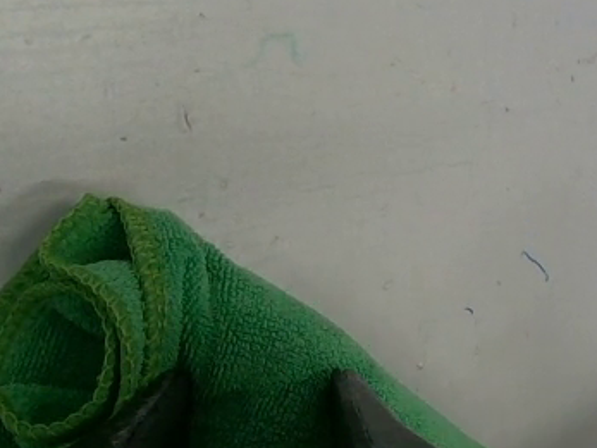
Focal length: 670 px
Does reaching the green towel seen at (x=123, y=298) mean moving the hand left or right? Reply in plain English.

With respect to the fingers, the green towel seen at (x=123, y=298) is located on the left.

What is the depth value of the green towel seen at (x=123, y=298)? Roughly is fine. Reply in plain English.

In camera coordinates, the green towel seen at (x=123, y=298) has a depth of 13 centimeters.

